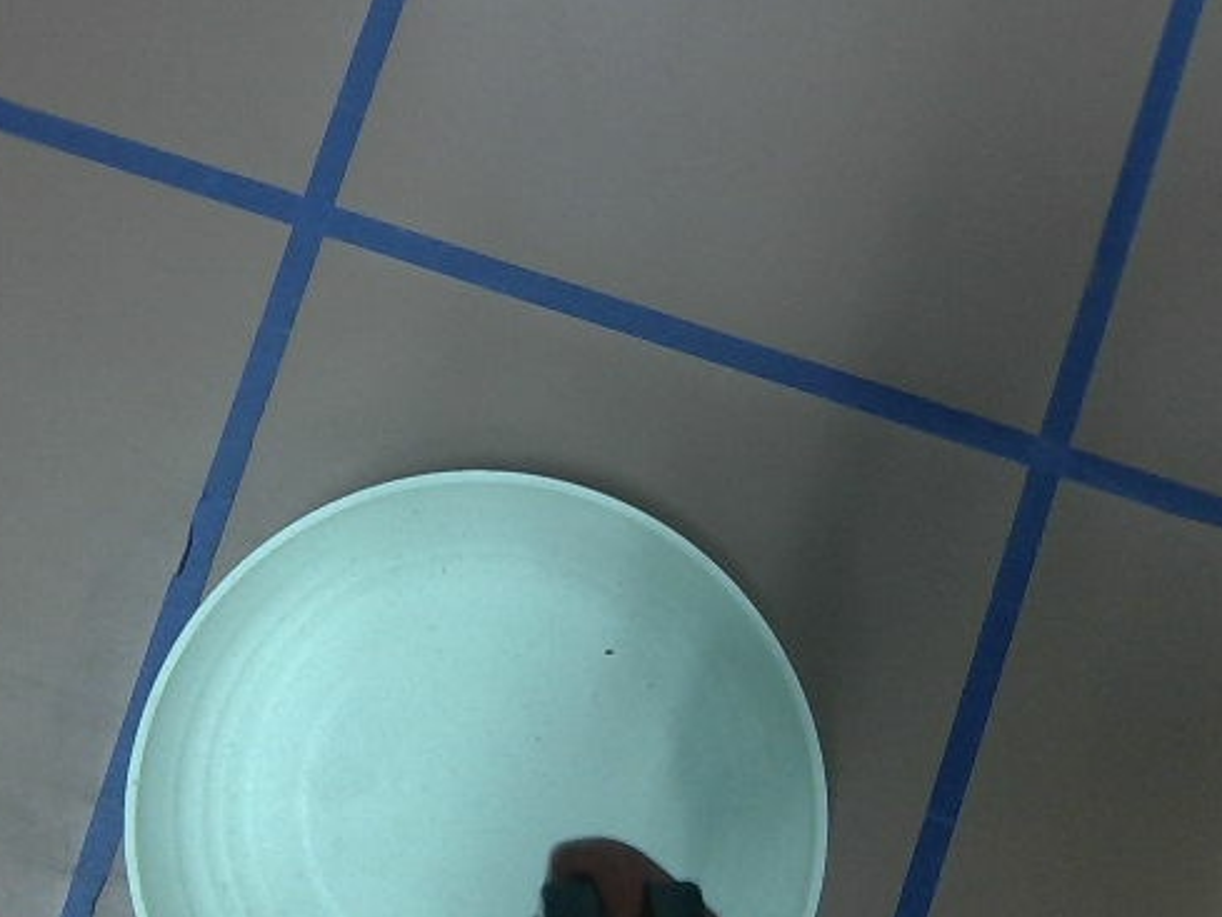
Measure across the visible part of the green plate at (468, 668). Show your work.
True size ≈ 19.7 cm
Edge pixels: (126, 853), (795, 684)
Size in pixels = √((795 − 126)² + (853 − 684)²) = 690 px
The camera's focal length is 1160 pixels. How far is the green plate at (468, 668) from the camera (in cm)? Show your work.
Depth = focal length × true size / size in pixels = 1160 × 19.7 / 690 = 33.1 cm
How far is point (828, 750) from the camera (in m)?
0.357
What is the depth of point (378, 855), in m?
0.350
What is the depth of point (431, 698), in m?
0.352
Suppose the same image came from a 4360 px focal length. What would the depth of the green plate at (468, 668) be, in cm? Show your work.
Depth = focal length × true size / size in pixels = 4360 × 19.7 / 690 = 124.5 cm
